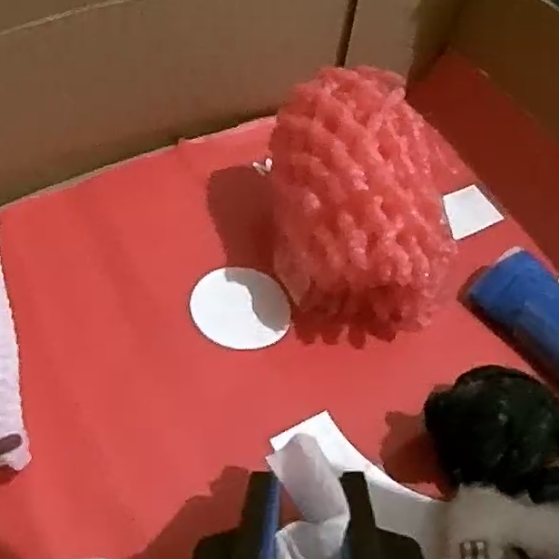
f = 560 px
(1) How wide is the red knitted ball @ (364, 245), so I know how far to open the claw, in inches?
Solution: 2.0 inches.
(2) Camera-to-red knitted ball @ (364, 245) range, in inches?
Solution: 5.7 inches.
